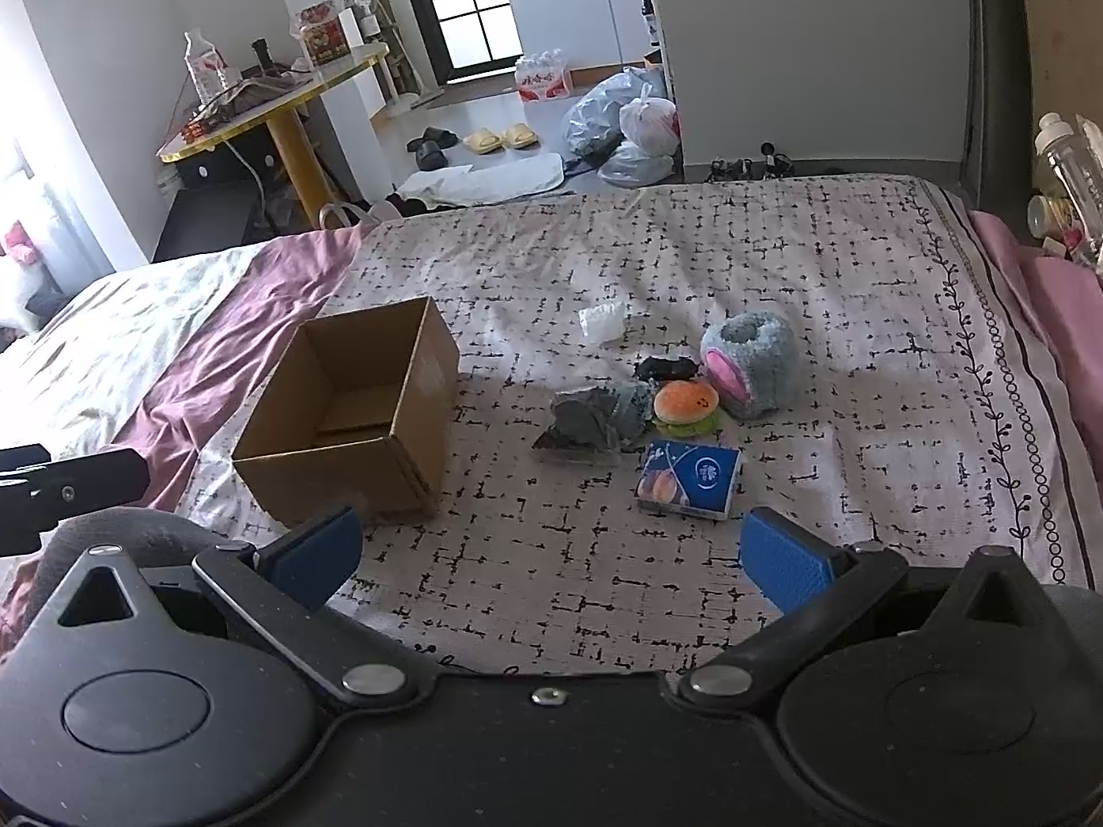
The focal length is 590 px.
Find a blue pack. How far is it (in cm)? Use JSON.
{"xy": [692, 479], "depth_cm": 41.0}
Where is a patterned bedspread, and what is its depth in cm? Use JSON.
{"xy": [930, 437], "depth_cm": 39.7}
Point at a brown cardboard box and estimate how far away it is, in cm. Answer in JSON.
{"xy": [354, 411], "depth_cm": 57.8}
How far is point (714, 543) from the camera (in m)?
0.397
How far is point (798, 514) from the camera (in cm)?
38.7
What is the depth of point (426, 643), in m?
0.387
